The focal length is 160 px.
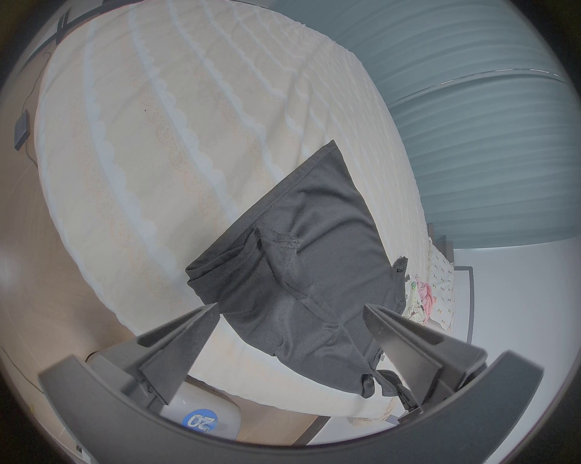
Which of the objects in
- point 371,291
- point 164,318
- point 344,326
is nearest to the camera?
point 164,318

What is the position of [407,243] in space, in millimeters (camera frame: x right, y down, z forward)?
(506, 48, 579)

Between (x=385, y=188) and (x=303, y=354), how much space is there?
48.6 cm

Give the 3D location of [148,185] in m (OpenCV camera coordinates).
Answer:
(-0.121, -0.040, 0.104)

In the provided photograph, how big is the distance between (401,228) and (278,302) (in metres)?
0.565

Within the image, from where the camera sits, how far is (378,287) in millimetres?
349

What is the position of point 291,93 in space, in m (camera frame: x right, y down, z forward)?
(0.003, -0.232, 0.211)

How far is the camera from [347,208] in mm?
269

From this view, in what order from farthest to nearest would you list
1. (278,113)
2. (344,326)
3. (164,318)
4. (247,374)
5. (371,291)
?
(371,291) → (344,326) → (278,113) → (247,374) → (164,318)

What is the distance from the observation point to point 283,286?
177mm

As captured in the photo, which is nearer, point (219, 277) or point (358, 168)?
point (219, 277)

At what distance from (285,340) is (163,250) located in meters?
0.168

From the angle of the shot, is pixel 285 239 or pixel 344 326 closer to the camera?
pixel 285 239

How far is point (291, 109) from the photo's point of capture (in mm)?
211

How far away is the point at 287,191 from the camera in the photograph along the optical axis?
18.9 cm

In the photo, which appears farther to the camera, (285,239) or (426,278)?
(426,278)

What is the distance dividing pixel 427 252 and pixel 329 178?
138.9cm

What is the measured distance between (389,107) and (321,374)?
1693 millimetres

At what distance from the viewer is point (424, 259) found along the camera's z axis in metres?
0.930

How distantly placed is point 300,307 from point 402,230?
54.8 cm

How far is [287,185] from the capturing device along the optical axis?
190 millimetres

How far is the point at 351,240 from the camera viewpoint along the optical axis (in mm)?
276

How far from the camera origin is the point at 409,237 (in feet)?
2.022
